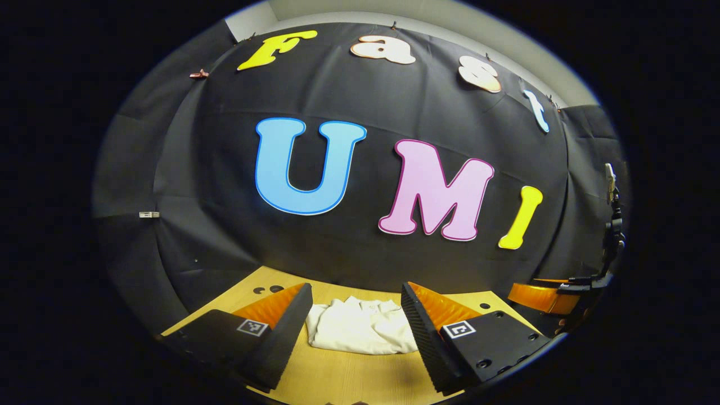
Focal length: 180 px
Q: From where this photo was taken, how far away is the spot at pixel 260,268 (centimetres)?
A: 59.7 centimetres
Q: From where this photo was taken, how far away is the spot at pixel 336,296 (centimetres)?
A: 55.0 centimetres
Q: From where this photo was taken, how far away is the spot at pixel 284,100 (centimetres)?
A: 42.8 centimetres
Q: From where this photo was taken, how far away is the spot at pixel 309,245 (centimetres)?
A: 54.8 centimetres
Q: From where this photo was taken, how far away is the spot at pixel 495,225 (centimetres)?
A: 47.8 centimetres
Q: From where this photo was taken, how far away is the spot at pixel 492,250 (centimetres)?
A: 50.4 centimetres
